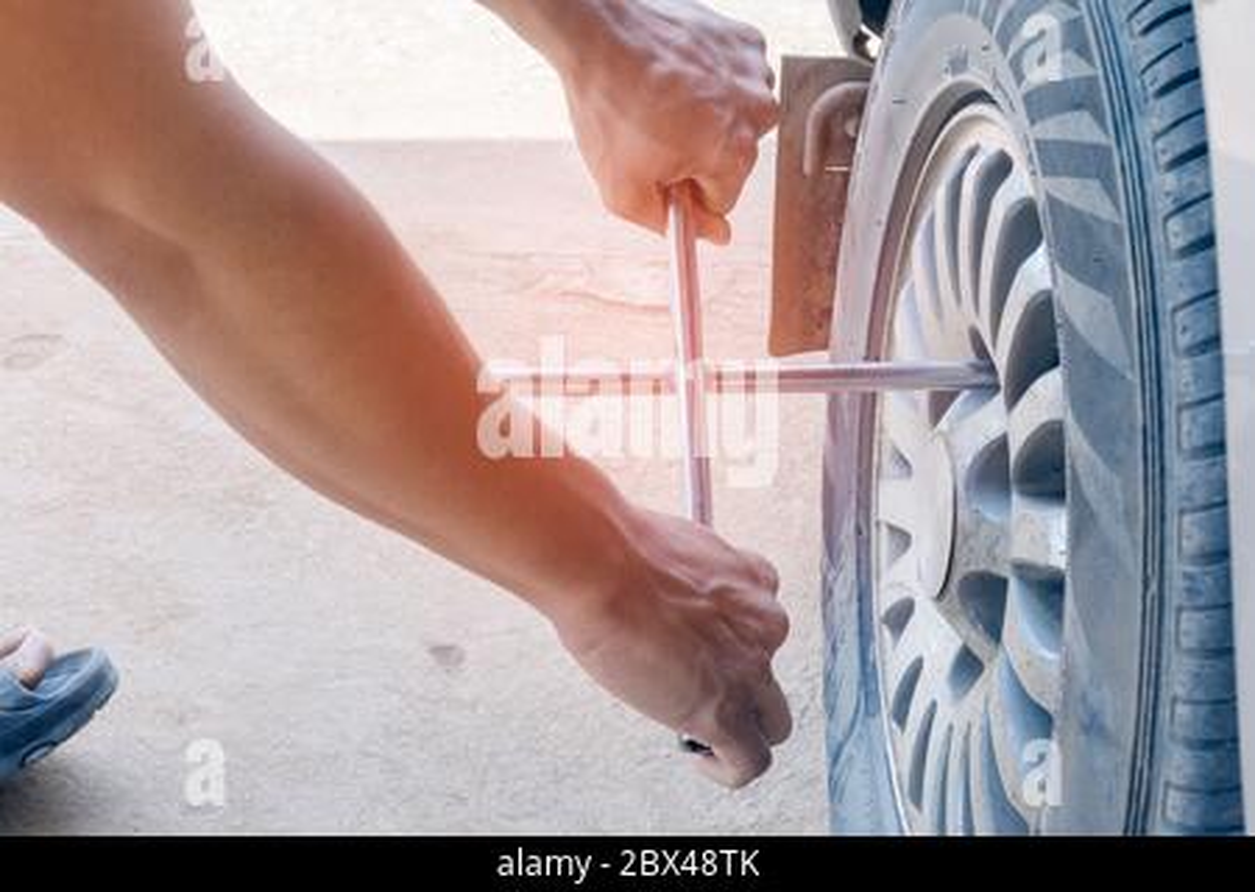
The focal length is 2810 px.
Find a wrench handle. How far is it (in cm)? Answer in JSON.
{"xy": [690, 374], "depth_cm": 162.2}
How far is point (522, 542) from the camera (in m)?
1.451
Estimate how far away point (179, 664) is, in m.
2.196
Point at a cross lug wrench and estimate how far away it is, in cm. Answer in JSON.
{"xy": [732, 374], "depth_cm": 166.9}
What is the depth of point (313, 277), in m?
1.373
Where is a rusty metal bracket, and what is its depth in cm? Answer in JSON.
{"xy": [812, 196], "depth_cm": 192.5}
